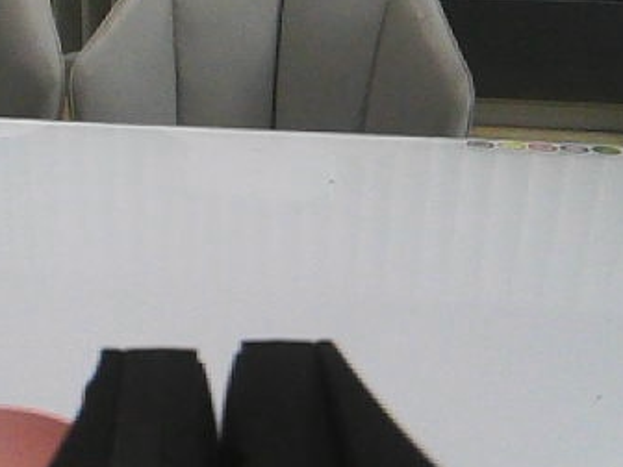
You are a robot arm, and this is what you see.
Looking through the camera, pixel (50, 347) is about 50.2 cm away.
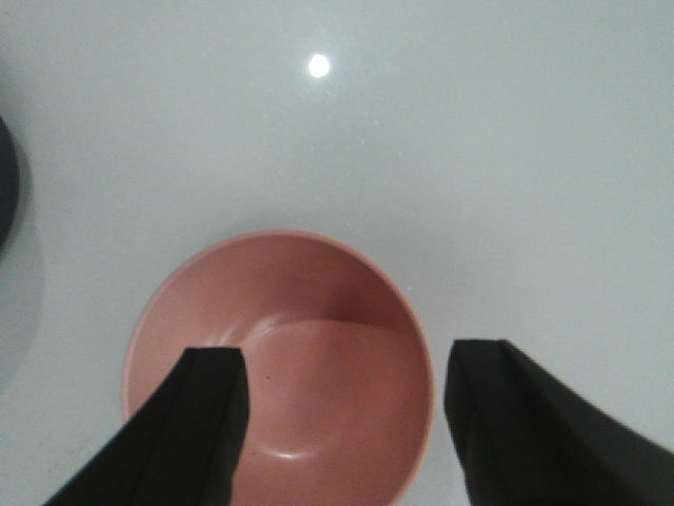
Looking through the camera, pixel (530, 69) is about 29.4 cm away.
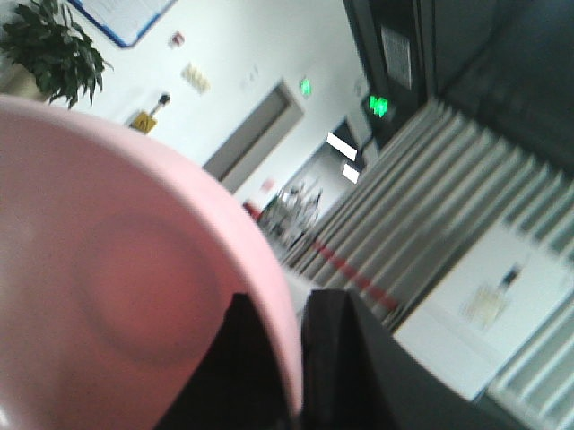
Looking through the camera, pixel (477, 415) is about 6.9 cm away.
